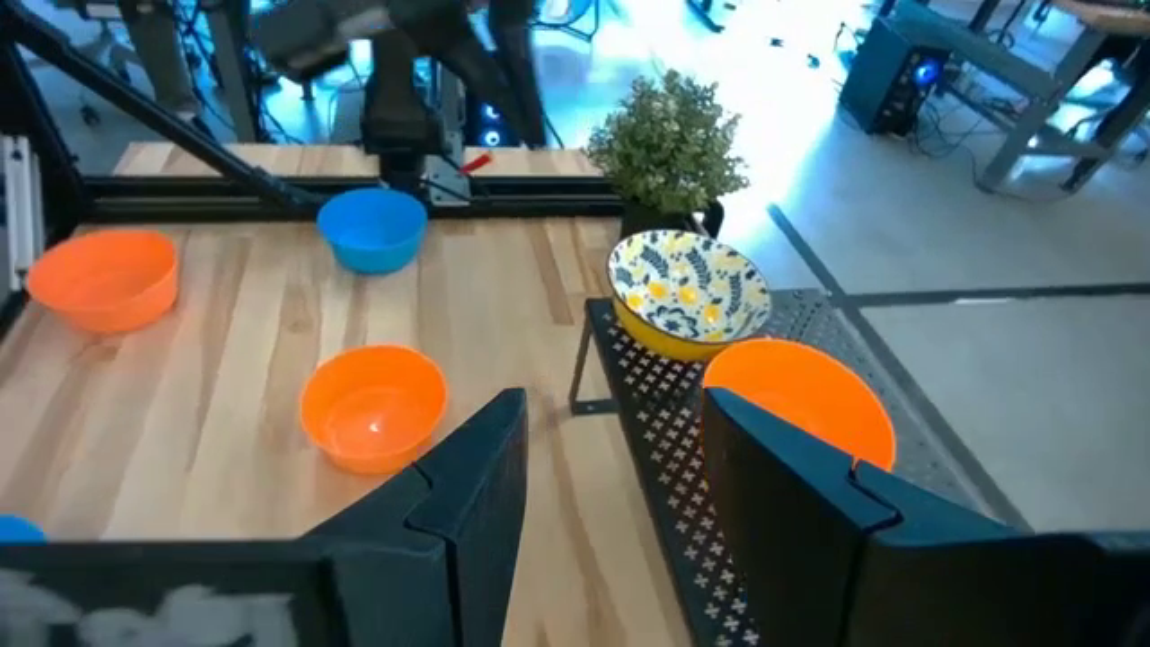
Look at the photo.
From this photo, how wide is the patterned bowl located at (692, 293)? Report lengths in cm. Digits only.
11.1
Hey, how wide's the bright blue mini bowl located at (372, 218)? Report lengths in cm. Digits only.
11.4
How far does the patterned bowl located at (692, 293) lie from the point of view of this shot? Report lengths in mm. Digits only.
468
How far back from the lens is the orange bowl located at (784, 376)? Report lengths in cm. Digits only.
40.6
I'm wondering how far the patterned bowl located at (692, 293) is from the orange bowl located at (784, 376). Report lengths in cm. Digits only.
10.0
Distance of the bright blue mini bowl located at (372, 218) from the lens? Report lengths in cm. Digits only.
70.1
